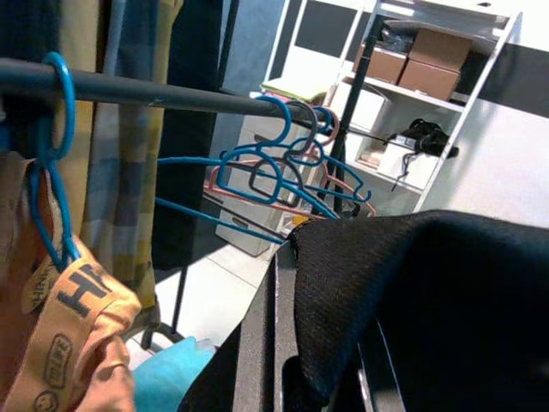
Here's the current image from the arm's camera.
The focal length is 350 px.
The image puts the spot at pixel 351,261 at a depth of 3 inches.
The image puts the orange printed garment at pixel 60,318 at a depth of 9 inches.
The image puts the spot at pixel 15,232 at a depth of 10 inches.
